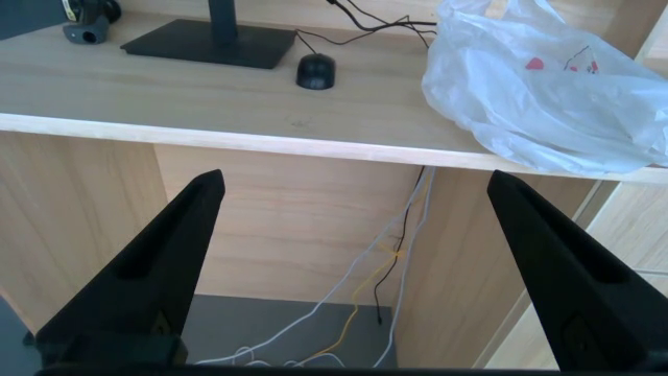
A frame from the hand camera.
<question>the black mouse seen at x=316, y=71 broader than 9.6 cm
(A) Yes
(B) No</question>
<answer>(B)</answer>
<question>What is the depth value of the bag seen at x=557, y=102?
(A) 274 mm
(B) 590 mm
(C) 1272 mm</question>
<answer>(A)</answer>
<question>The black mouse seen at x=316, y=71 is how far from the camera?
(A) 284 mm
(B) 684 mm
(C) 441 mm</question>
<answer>(C)</answer>
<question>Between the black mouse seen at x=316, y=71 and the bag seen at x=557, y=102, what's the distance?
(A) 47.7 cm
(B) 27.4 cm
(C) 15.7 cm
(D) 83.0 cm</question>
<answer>(B)</answer>
